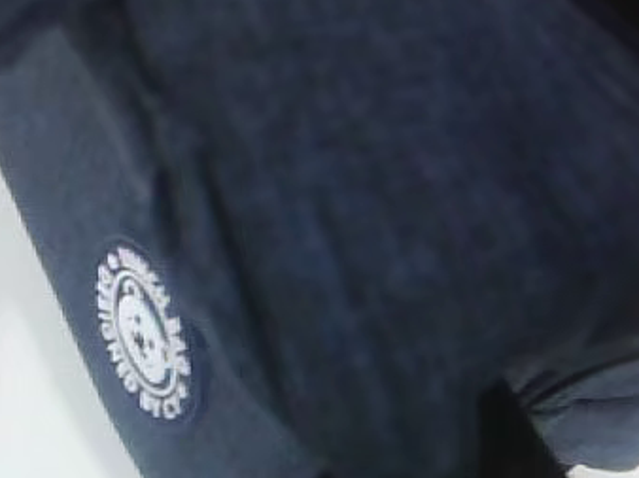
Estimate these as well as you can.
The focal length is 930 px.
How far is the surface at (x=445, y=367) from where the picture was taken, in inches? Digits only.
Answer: 3.5
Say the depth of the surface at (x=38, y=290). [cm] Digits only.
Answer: 27.7
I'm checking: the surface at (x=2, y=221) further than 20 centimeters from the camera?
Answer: yes
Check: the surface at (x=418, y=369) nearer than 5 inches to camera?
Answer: yes
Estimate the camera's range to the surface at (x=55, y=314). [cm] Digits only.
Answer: 27.6
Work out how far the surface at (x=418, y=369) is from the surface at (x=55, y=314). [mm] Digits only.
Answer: 206
